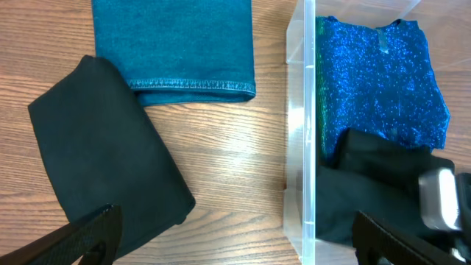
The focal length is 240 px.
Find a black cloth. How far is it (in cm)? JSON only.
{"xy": [110, 165], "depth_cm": 29.6}
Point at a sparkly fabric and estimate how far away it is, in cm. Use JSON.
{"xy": [380, 99], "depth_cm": 35.4}
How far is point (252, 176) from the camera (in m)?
0.366
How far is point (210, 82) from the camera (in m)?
0.326
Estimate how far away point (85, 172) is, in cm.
29.6
